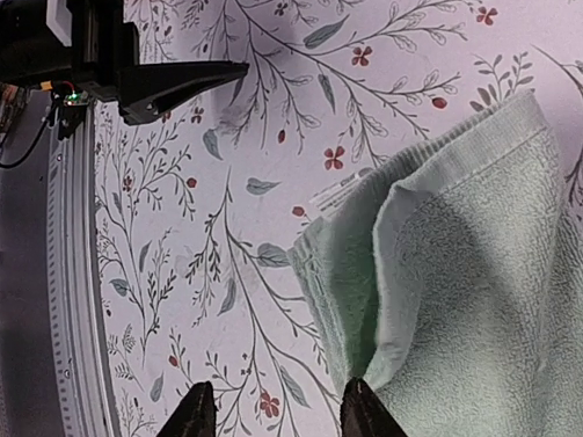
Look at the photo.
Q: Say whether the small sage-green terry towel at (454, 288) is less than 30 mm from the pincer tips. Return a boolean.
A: False
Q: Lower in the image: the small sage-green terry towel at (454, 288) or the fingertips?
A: The fingertips
